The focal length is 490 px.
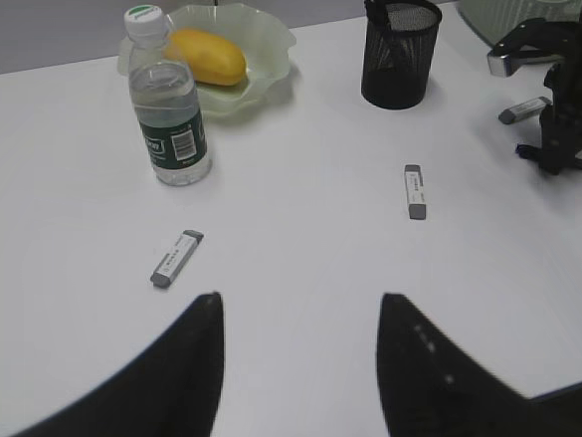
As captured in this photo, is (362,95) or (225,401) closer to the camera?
(225,401)

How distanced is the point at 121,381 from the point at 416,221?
0.41 m

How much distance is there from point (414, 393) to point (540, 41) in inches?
16.51

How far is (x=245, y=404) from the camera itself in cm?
35.7

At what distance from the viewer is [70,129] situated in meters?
0.57

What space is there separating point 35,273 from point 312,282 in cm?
24.3

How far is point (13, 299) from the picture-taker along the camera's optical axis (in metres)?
0.42

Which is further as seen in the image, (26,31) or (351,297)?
(26,31)

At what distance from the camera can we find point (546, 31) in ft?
1.35

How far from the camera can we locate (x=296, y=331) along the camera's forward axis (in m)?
0.39

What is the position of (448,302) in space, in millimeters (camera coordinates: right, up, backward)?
(129, -69, -409)

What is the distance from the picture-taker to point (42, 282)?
42.8cm

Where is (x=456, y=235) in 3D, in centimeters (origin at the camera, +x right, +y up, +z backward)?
(15.2, -1.5, -45.4)

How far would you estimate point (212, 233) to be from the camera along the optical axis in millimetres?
461

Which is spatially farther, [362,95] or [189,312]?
[362,95]

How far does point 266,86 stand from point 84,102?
9.05 inches

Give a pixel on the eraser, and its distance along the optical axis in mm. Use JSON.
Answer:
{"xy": [522, 110], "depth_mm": 558}

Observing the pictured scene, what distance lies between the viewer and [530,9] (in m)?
0.57
